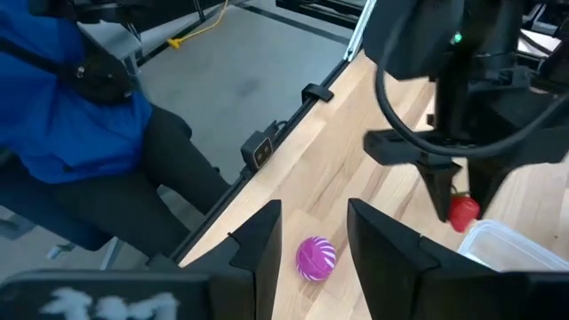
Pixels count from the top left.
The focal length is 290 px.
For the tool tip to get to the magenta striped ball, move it 3.0 cm right, 17.9 cm down and 20.3 cm forward.
